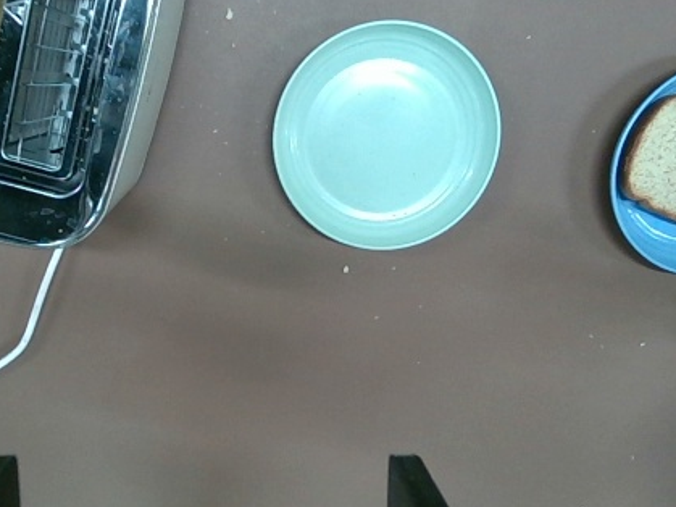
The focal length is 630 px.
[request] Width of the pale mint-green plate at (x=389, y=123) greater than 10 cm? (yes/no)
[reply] Yes
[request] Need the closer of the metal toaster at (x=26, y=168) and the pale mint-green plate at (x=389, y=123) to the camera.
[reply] It's the metal toaster.
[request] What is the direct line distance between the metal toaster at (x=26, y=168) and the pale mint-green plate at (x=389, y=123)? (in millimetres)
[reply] Approximately 322 mm.
